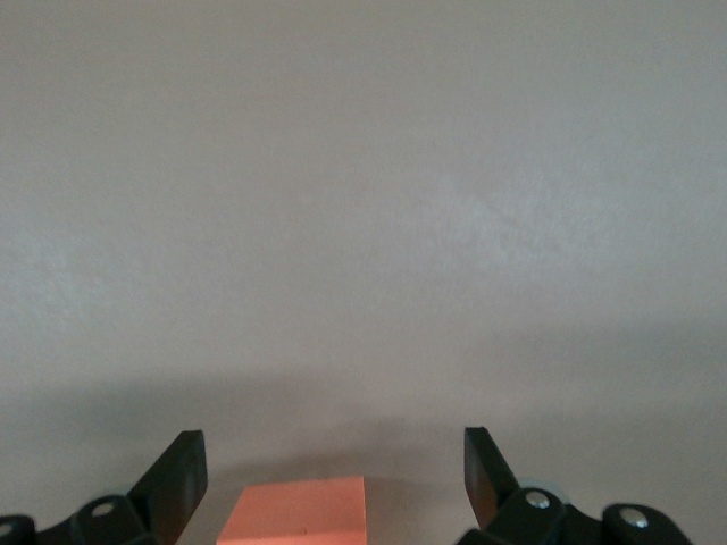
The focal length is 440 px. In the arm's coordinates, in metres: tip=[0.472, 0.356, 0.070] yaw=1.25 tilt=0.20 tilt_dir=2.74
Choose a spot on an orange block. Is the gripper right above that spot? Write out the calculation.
Orange block: at (297, 510)
Where the gripper would land: (342, 397)
Gap right in the image: about -0.020 m
Gap up in the image: about -0.042 m
Image right, in the arm's axes = (cos(yaw), sin(yaw)) = (cos(1.25), sin(1.25)) = (0.315, 0.949)
Image up, in the arm's axes = (-sin(yaw), cos(yaw)) = (-0.949, 0.315)
Move = gap right * image right + gap up * image up = -0.020 * (0.315, 0.949) + (-0.042) * (-0.949, 0.315) = (0.034, -0.032) m
Target = tip + move = (0.472, 0.356) + (0.034, -0.032) = (0.506, 0.324) m
Distance to move = sqrt(0.034^2 + (-0.032)^2) = 0.047 m
Lined up (within 0.02 m)? 0.047 >= 0.02, so no
